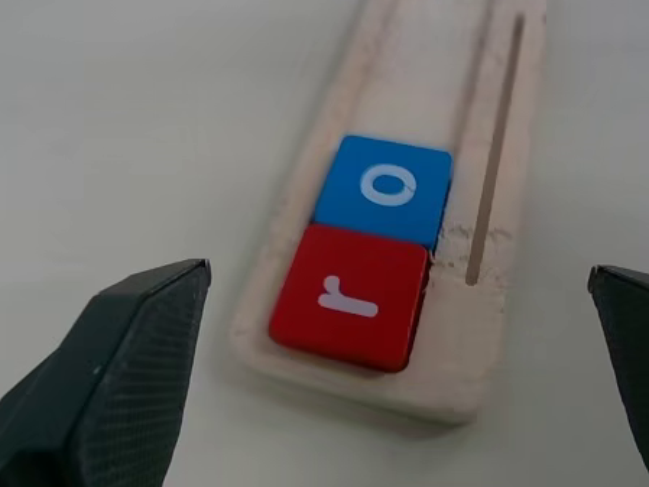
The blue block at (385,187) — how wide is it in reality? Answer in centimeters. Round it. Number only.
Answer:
3
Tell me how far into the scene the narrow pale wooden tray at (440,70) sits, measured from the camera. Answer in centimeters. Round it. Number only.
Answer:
19
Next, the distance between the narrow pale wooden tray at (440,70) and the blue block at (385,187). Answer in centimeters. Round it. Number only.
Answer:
6
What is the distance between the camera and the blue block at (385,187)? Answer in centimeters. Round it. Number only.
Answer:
15
